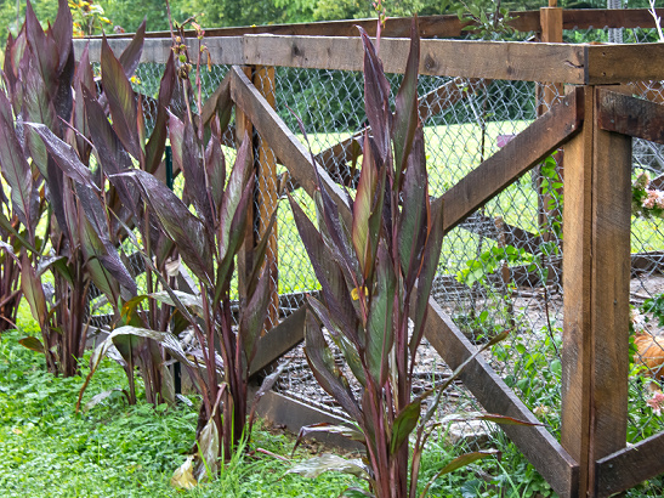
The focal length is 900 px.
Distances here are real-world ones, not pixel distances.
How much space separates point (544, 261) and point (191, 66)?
2.12 m

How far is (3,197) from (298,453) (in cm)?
193

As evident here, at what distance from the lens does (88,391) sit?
12.3ft

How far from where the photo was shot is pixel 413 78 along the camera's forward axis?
213 centimetres

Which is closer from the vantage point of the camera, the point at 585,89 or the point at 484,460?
the point at 585,89

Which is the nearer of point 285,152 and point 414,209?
point 414,209

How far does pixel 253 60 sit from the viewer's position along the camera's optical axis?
330cm

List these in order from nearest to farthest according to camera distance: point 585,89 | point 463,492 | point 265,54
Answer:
point 585,89 → point 463,492 → point 265,54

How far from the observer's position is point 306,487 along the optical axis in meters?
2.77

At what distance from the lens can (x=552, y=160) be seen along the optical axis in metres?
2.89

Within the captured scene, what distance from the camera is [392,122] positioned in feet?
7.27

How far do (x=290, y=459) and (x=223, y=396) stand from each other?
0.36m

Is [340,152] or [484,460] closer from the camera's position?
[484,460]

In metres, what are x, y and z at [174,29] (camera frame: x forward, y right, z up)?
(3.01, -0.52, 0.72)

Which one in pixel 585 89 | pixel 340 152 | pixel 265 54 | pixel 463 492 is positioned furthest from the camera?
pixel 340 152

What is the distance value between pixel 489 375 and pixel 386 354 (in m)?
0.50

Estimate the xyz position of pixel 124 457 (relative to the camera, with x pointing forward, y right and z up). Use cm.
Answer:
(309, -69, -70)

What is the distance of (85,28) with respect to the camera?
232 inches

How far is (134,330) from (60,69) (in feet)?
4.32

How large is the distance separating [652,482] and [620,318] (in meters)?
0.57

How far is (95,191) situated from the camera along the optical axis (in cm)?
329

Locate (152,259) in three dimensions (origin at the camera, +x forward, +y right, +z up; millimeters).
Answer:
(3208, -627, -35)

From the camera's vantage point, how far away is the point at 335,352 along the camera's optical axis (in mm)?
3935
